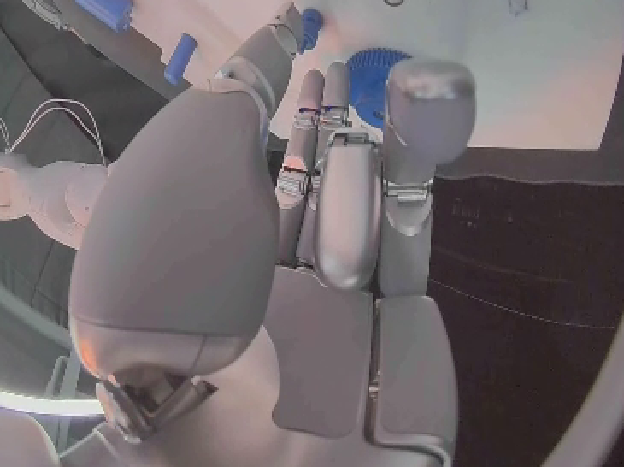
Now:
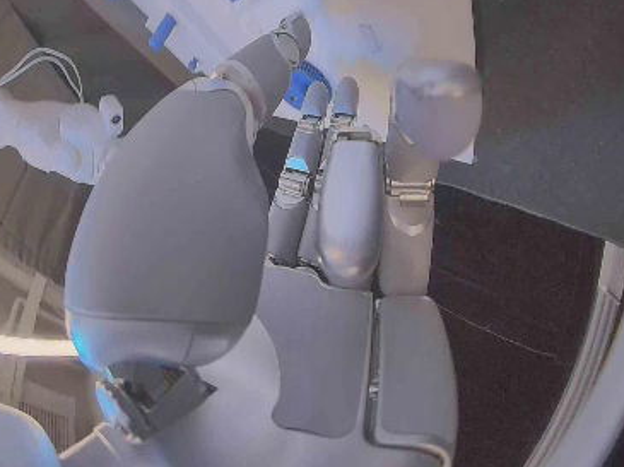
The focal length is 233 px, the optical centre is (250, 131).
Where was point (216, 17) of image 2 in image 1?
[250, 21]
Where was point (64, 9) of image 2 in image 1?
[77, 62]
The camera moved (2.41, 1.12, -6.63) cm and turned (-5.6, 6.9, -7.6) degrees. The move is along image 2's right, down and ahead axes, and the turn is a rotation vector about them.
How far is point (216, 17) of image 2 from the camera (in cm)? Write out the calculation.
Same point in image 1: (250, 21)
Lens distortion: too large to triangulate
Estimated depth: about 21.4 cm
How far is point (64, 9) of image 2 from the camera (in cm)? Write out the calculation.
Same point in image 1: (77, 62)
Lens distortion: too large to triangulate
Estimated depth: about 67.6 cm
